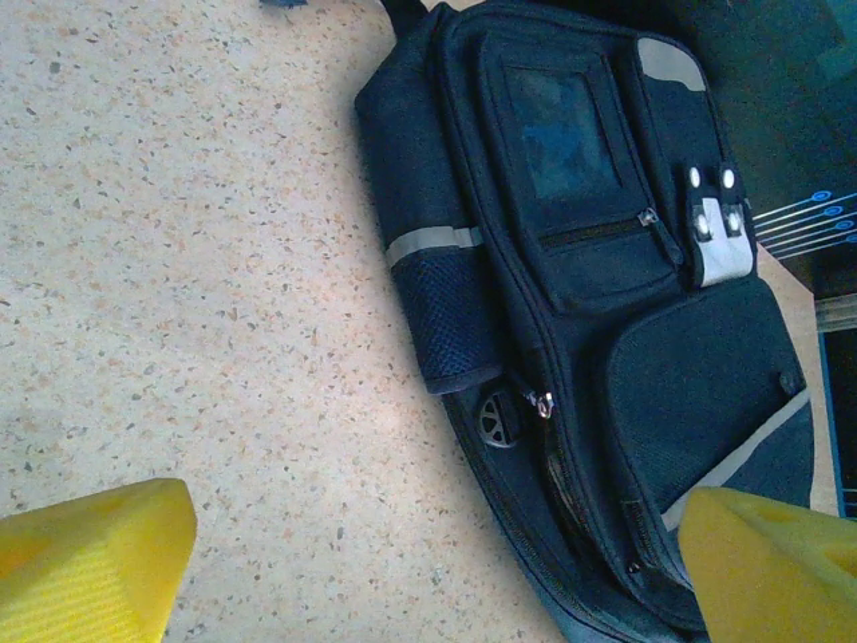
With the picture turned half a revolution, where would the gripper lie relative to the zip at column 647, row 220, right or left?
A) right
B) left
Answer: A
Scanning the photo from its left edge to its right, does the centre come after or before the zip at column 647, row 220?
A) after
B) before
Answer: B
